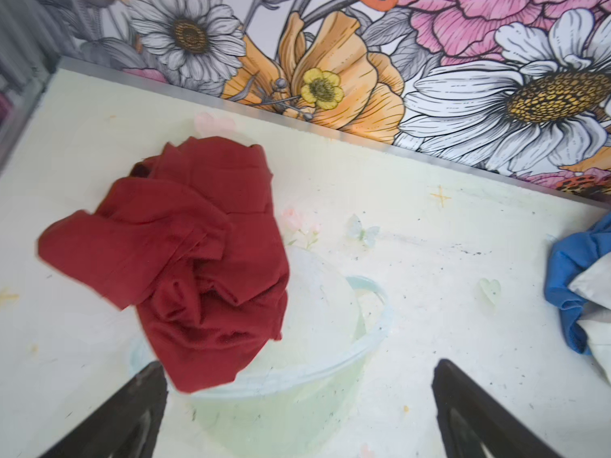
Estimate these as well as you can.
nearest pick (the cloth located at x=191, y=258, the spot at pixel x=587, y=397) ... cloth located at x=191, y=258
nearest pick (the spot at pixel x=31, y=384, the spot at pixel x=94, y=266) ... spot at pixel x=94, y=266
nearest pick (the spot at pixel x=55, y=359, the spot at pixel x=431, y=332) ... spot at pixel x=55, y=359
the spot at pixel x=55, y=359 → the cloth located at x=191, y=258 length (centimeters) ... 15.3
